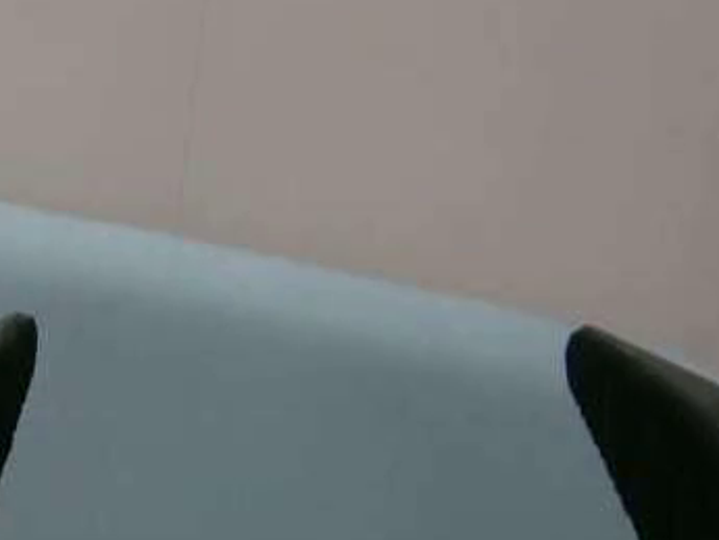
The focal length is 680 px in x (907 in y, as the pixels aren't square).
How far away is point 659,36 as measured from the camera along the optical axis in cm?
82.2

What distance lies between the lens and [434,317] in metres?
0.721

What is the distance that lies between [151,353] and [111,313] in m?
0.045

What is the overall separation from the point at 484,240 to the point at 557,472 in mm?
211

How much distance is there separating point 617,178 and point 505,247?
0.139 m

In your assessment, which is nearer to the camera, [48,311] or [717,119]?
[48,311]

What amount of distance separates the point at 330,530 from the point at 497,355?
0.219 metres

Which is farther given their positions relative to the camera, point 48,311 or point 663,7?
point 663,7

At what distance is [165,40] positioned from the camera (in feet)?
2.261

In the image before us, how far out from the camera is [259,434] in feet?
2.102

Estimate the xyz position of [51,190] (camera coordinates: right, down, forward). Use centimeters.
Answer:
(-32.4, -6.4, 67.9)

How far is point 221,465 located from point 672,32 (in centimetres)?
60.5

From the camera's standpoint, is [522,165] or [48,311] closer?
[48,311]

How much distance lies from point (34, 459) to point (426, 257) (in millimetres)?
462

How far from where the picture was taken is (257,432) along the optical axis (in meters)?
0.640

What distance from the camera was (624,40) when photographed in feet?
2.664

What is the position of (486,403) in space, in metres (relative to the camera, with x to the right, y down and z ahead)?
(0.127, 0.104, 0.717)

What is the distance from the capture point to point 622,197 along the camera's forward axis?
854mm

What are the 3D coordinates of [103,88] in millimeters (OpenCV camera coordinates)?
(-264, -141, 678)

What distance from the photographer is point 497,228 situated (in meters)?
0.825

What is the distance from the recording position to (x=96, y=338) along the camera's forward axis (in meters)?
0.581
